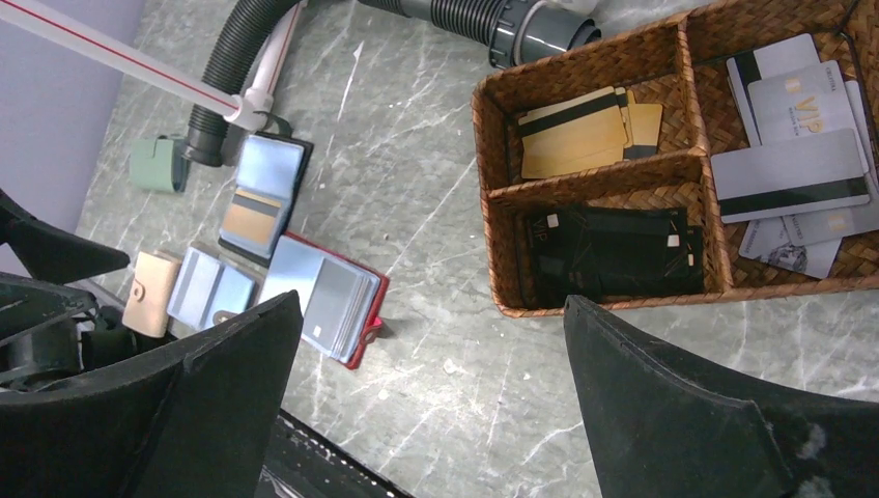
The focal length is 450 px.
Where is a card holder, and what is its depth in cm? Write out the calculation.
Pixel: (157, 267)
Edge pixels: (142, 333), (160, 252)
Span in pixels = sqrt((160 - 142)^2 + (333 - 252)^2) = 83 px
Physical span ≈ 11.3 cm
Distance from the camera = focal length * physical span / span in pixels = 450 * 11.3 / 83 = 61.3 cm
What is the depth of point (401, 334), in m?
0.452
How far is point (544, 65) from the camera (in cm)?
34.4
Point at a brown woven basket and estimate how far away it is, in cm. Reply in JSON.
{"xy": [663, 57], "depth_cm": 34.5}
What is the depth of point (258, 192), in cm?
55.6
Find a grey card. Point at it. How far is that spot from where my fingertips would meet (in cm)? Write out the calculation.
Where the fingertips would meet: at (430, 303), depth ≈ 14.9 cm
Grey card: at (797, 175), depth ≈ 31.9 cm
Forward = object depth - fingertip depth = 31.9 - 14.9 = 17.0 cm
Right of the fingertips ≈ 25.7 cm
Down from the fingertips ≈ -7.0 cm
Distance = sqrt(forward^2 + right^2 + down^2) = sqrt(17.0^2 + 25.7^2 + (-7.0)^2) = 31.6 cm
